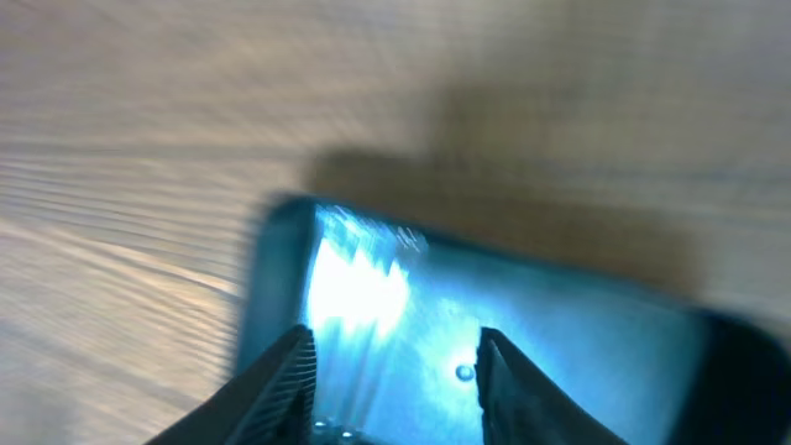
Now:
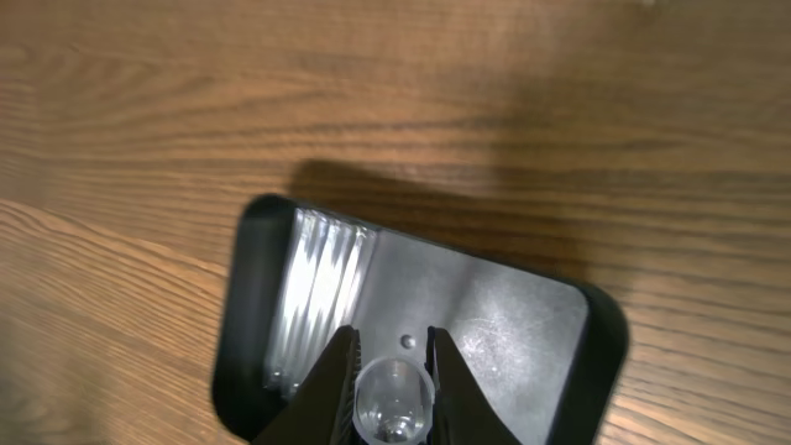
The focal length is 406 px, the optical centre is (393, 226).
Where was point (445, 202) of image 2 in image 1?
[515, 199]
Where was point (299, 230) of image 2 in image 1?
[320, 233]
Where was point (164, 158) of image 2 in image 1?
[138, 142]
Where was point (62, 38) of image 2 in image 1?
out of view
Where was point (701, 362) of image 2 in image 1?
out of view
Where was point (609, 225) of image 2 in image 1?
[732, 230]
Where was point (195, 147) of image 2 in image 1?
[179, 128]
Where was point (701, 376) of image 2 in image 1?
out of view
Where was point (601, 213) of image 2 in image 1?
[721, 214]
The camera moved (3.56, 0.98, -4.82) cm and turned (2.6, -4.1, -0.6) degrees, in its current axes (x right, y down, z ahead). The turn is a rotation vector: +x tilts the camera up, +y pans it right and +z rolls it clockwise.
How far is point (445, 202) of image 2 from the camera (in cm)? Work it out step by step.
Same point in image 1: (515, 199)
Lens distortion: small
With the camera's turn undone = (515, 199) rotated by (-2.6, 4.1, 0.6) degrees = (547, 218)
Disparity in x = 547 - 445 = 102 px
Pixels from centre = 547 - 393 = 154 px
Depth = (focal length * move right - pixels from centre * move ahead) / disparity = (406 * 3.56 - 154 * (-4.82)) / 102 = (1445.36 - (-742.28)) / 102 = 2187.64 / 102 = 21.4 cm
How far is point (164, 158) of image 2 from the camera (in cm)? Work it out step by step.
Same point in image 1: (138, 142)
Lens distortion: small
With the camera's turn undone = (138, 142) rotated by (-2.6, 4.1, 0.6) degrees = (179, 162)
Disparity in x = 179 - 164 = 15 px
Pixels from centre = 179 - 393 = -214 px
Depth = (focal length * move right - pixels from centre * move ahead) / disparity = (406 * 3.56 - (-214) * (-4.82)) / 15 = (1445.36 - 1031.48) / 15 = 413.88 / 15 = 27.6 cm
